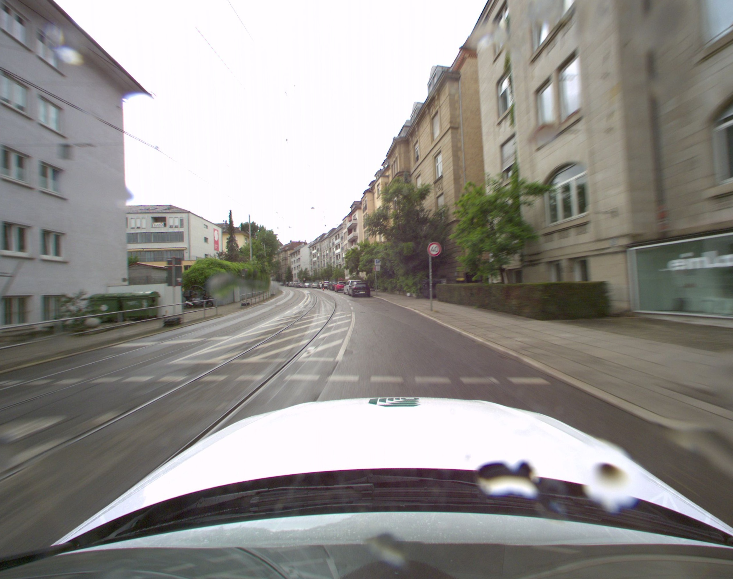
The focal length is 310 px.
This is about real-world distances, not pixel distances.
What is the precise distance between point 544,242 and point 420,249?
1089cm

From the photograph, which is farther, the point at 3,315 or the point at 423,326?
the point at 3,315

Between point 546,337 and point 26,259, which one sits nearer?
point 546,337

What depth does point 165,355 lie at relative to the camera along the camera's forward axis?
859cm

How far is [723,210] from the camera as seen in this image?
7.03m

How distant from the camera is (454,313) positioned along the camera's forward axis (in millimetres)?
12916

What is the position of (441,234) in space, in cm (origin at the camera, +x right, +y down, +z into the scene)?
(608, -431, 2405)

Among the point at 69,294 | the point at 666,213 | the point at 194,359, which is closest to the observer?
the point at 194,359

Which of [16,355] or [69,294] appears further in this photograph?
[69,294]

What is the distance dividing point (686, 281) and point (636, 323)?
1959 millimetres

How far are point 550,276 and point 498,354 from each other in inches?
325

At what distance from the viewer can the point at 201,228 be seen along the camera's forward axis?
6750 centimetres

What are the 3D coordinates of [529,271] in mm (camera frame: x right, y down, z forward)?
(7306, -802, 13252)

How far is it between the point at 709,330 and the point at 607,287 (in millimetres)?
2914

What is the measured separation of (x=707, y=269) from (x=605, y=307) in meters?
2.38

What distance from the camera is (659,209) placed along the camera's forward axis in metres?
8.50

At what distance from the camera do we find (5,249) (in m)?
12.5

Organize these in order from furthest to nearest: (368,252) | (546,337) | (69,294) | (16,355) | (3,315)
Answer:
1. (368,252)
2. (69,294)
3. (3,315)
4. (16,355)
5. (546,337)

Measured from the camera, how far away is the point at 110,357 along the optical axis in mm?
8869

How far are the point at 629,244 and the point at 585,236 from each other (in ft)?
5.58

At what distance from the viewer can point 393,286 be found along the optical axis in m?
31.2

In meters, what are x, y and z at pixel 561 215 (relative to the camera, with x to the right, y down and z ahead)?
(9.00, -3.33, 13.41)

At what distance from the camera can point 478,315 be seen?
1143 centimetres
